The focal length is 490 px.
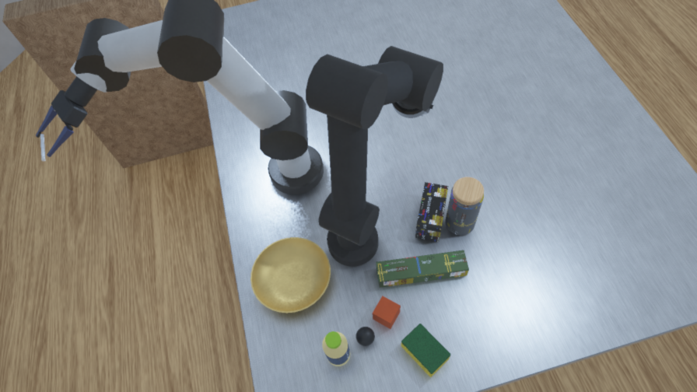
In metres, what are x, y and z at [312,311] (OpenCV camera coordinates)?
(-0.080, 0.255, 1.078)

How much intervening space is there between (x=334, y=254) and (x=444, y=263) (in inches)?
9.75

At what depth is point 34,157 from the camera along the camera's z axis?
90.03 inches

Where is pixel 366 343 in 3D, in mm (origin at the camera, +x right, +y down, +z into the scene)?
(36, 304, 1004)

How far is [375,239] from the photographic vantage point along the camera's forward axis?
1.120 m

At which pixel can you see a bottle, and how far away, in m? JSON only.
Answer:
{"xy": [336, 348], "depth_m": 0.932}

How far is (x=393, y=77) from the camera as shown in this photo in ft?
2.636

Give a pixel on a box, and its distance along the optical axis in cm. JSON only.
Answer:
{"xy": [431, 211], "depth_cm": 110.9}

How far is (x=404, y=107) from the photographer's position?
1004mm

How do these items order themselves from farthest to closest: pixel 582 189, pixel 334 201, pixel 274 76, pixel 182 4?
1. pixel 274 76
2. pixel 582 189
3. pixel 334 201
4. pixel 182 4

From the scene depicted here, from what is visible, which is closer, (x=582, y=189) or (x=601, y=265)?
(x=601, y=265)

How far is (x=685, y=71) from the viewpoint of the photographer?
2266mm

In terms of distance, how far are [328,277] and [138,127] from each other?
134.8 cm

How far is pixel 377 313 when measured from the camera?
1021mm

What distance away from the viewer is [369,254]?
1.105m

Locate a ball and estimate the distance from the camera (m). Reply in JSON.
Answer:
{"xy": [365, 336], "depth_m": 1.002}

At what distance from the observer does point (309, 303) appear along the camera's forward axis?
1059 mm

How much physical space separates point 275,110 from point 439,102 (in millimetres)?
535

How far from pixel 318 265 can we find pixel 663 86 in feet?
6.513

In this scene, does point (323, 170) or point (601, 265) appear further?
point (323, 170)

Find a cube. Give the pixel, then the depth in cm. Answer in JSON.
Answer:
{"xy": [386, 312], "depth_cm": 102.1}
